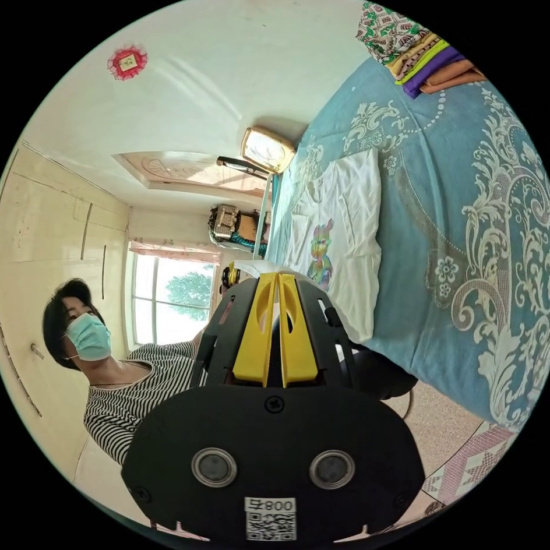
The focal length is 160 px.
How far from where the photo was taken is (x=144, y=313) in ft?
9.600

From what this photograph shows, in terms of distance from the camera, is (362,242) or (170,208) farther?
(170,208)

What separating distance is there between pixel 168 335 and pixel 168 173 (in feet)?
10.781

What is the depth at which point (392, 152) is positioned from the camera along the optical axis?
0.765 feet

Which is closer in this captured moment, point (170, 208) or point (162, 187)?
point (162, 187)

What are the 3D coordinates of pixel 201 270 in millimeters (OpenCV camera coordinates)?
(-1474, -107, 3082)

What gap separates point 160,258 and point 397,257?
3698 mm

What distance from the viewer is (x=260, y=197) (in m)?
2.119

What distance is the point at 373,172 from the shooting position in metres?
0.284

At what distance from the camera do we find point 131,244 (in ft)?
7.991

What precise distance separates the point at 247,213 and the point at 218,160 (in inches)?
54.92

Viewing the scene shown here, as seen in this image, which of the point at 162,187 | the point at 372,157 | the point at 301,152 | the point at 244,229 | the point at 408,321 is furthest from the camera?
the point at 244,229

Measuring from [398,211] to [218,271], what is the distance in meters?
3.122

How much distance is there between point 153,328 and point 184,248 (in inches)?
81.10

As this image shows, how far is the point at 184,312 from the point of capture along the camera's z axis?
3.156 metres

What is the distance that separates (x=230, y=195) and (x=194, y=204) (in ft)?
2.604

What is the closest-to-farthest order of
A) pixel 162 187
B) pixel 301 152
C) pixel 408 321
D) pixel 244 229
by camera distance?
pixel 408 321 → pixel 301 152 → pixel 162 187 → pixel 244 229

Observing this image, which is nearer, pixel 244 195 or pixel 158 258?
pixel 244 195

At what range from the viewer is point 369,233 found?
0.302 meters

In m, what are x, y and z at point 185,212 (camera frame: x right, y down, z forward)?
(-1.685, -1.179, 2.677)

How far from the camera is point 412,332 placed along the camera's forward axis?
0.587 ft

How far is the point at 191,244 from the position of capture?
2.768 meters

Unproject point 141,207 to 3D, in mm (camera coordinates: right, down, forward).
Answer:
(-2592, -1340, 2378)
